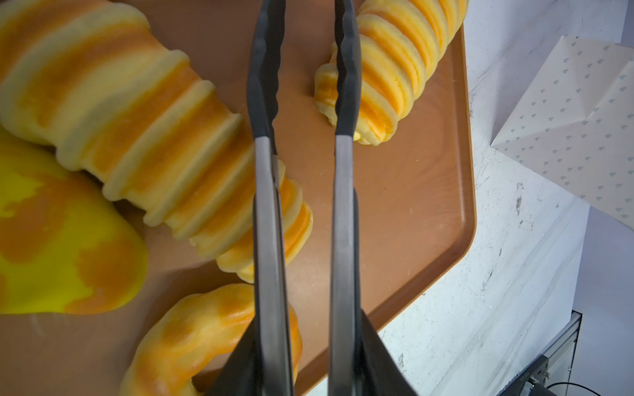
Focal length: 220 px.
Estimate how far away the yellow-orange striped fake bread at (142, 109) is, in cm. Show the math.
Actual span ≈ 5.8 cm
Endpoints: (97, 177), (182, 52)
Span in the image = √((182 − 97)² + (177 − 52)²) = 151 px
Distance = focal length × actual span ÷ span in the image = 220 × 5.8 ÷ 151 = 8.5 cm
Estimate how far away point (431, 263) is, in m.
0.250
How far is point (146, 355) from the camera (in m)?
0.111
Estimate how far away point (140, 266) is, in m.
0.107
